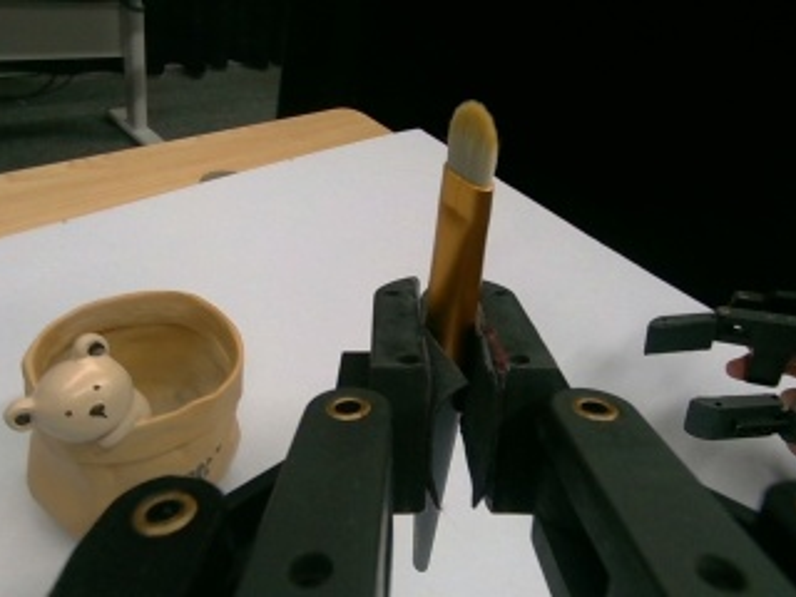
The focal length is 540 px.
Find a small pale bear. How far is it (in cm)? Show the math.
Position in the image: (88, 406)
Endpoints: (47, 371), (117, 442)
Size in the image = √((117 - 47)² + (442 - 371)²) = 100 px
Actual size ≈ 3.2 cm
Depth = focal length × actual size / size in the image = 540 × 3.2 / 100 = 17.3 cm
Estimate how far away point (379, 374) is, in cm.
7.8
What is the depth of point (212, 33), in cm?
207.7
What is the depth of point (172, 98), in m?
1.952
